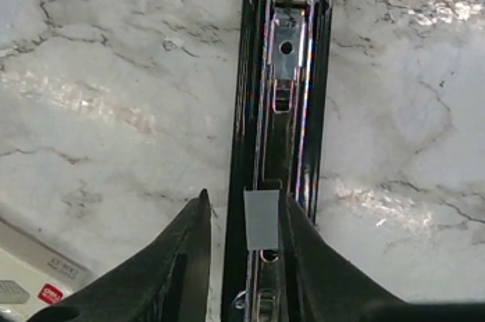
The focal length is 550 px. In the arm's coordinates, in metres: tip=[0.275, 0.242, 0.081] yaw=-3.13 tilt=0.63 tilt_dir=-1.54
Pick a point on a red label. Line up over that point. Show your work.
Red label: at (47, 289)
Going straight down, the gripper lands at: (250, 167)
Error right in the image ≈ -0.082 m
Error up in the image ≈ -0.053 m
Image right, in the arm's axes = (cos(yaw), sin(yaw)) = (cos(-3.13), sin(-3.13)) = (-1.000, -0.012)
Image up, in the arm's axes = (-sin(yaw), cos(yaw)) = (0.012, -1.000)
Move = error right × image right + error up × image up = -0.082 × (-1.000, -0.012) + (-0.053) × (0.012, -1.000) = (0.081, 0.054) m
Goal = tip + move = (0.275, 0.242) + (0.081, 0.054) = (0.356, 0.296) m
Length of the move = √(0.081² + 0.054²) = 0.097 m
Lined up to begin with (within 0.02 m)? 0.097 ≥ 0.02, so no
